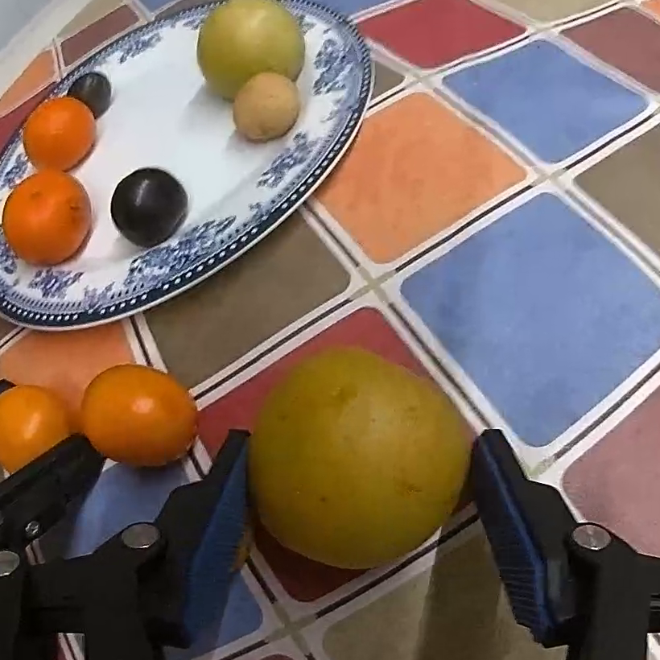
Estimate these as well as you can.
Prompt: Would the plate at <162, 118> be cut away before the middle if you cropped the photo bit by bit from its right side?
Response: no

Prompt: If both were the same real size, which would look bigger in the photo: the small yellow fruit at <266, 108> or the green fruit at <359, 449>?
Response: the green fruit

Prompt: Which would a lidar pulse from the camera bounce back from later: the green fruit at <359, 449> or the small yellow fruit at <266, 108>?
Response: the small yellow fruit

